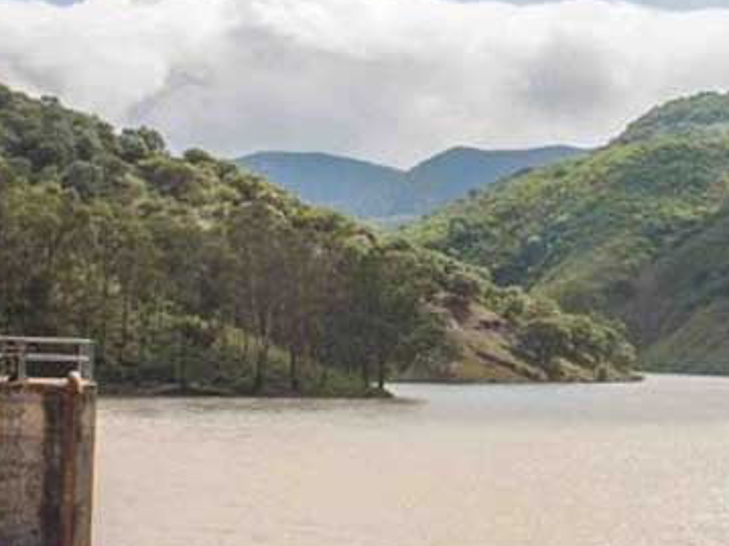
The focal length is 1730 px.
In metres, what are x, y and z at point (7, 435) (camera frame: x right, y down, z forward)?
(-7.75, 3.61, 39.52)

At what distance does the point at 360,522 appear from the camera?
54.1 meters

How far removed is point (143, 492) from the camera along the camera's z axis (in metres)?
62.4

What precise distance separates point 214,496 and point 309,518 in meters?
7.36

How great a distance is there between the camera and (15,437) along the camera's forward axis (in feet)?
130

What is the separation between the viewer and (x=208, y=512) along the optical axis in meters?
55.9

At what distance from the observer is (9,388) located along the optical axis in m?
39.6

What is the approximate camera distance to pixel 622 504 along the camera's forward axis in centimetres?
6159

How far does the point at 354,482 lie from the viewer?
227ft

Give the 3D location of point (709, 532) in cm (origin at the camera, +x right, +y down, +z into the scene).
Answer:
(1062, 804, 5243)

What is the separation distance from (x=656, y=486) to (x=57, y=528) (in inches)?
1405

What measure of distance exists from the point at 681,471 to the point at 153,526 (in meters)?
33.7

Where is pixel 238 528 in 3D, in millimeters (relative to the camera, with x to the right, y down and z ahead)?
(-3614, 7521, 51571)

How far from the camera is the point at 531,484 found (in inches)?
2754

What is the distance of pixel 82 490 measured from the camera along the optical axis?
132 feet
